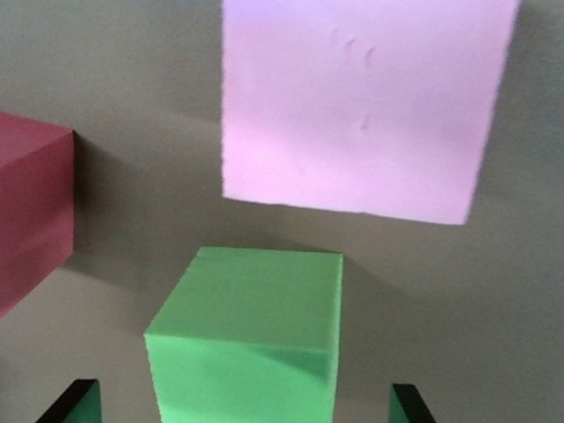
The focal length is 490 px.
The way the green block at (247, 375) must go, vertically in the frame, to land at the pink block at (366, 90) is up.
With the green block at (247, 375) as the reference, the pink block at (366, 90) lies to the right in the picture.
